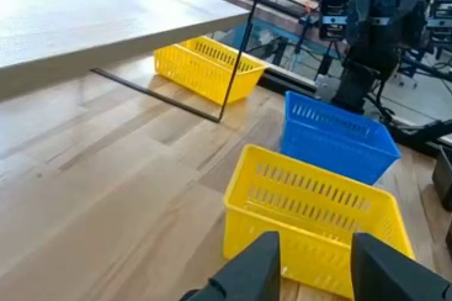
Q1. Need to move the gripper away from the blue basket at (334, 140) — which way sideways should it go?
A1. left

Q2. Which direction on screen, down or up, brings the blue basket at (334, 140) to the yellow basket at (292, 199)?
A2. down

